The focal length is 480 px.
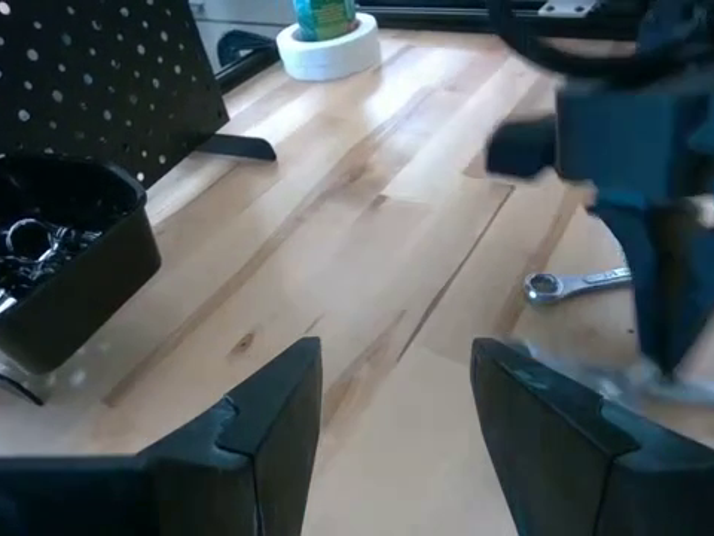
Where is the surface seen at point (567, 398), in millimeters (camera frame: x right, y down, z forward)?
(33, 20, 75)

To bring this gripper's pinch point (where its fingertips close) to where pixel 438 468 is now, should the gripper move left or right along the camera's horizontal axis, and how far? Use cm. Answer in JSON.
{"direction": "right", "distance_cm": 2.6}

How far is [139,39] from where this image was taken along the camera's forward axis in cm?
34.7

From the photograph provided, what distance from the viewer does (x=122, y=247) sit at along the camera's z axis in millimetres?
225

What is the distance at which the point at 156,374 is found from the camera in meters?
0.268

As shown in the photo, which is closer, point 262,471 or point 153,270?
point 262,471

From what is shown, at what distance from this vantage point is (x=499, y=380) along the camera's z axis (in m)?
0.088

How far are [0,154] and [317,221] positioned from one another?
0.197 meters

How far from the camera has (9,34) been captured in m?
0.273

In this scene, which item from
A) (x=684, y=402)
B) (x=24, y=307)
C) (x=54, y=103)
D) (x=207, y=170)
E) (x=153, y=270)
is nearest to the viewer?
(x=24, y=307)

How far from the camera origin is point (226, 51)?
609mm

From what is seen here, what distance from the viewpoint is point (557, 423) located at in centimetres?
6.9

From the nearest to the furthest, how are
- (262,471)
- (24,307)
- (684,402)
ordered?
(262,471) < (24,307) < (684,402)

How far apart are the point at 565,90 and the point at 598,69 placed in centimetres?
2.3

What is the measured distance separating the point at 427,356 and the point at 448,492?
0.230ft

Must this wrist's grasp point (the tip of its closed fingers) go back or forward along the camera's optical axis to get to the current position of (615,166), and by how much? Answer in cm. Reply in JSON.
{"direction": "forward", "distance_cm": 4.2}

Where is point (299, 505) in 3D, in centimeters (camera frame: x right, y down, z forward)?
(-1.0, 4.1, 8.3)

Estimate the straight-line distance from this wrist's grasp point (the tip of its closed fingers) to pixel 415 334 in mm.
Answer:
156

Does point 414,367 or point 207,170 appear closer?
point 414,367

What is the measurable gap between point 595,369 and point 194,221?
29.5cm

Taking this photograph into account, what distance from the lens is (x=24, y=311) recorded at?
18.9 centimetres

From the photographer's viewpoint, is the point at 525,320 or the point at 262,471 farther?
the point at 525,320

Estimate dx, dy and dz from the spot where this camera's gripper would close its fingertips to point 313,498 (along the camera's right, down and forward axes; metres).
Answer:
(-0.028, 0.079, 0.096)

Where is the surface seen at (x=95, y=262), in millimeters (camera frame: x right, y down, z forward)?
(-116, -2, 213)

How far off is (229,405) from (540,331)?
0.215 metres

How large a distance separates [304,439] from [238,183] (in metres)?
0.348

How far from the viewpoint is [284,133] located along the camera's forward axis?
1.510 feet
